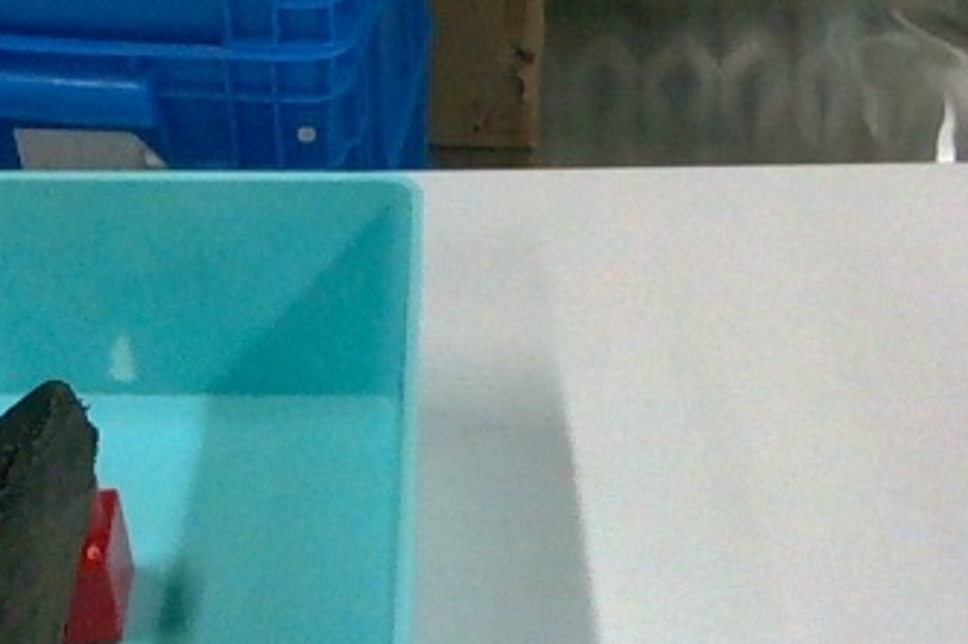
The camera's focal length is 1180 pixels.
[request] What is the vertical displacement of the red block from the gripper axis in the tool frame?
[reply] Down by 217 millimeters.
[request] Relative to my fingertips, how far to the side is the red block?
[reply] Left by 121 millimeters.
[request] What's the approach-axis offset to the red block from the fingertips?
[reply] 167 millimeters.
